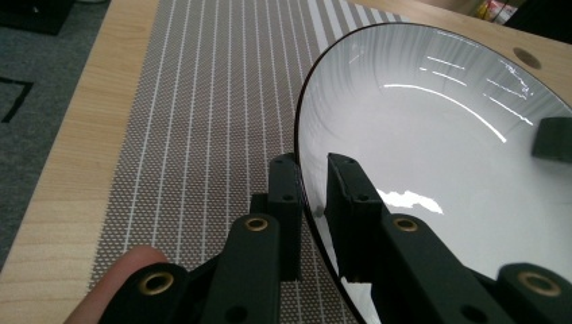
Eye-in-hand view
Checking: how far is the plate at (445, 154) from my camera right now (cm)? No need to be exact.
17 cm.
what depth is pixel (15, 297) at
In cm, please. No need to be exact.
12 cm.
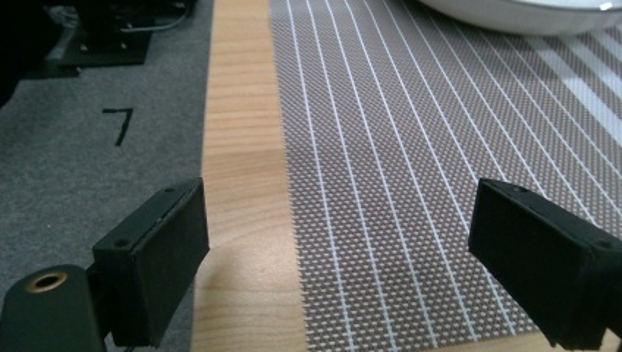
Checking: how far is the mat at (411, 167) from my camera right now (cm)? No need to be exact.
13 cm.
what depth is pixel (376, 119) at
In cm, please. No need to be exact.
15 cm.
